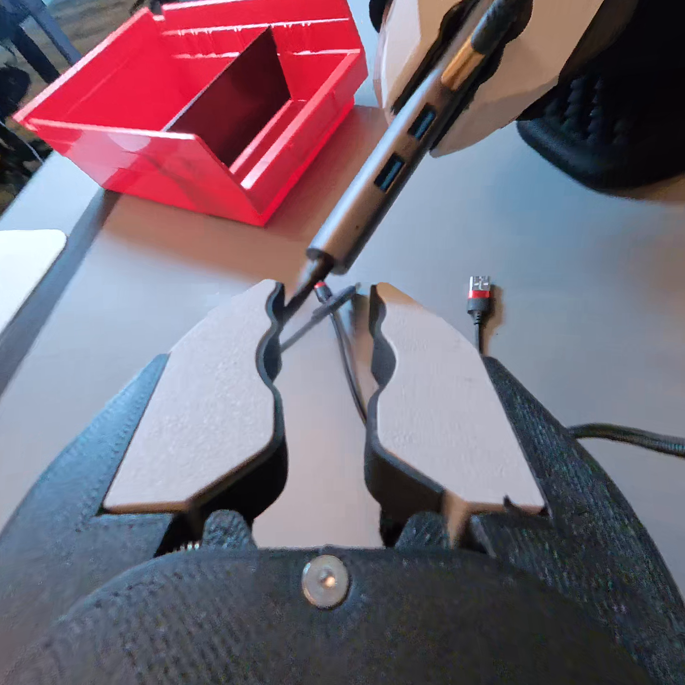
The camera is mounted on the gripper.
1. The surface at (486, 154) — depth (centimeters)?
Around 32 cm.
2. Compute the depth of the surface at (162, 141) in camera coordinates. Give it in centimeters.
About 28 cm from the camera.
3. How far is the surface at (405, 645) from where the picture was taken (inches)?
Around 2 in.
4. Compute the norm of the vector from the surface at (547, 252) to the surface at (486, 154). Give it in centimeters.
Around 11 cm, point to point.
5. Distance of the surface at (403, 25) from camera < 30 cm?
yes
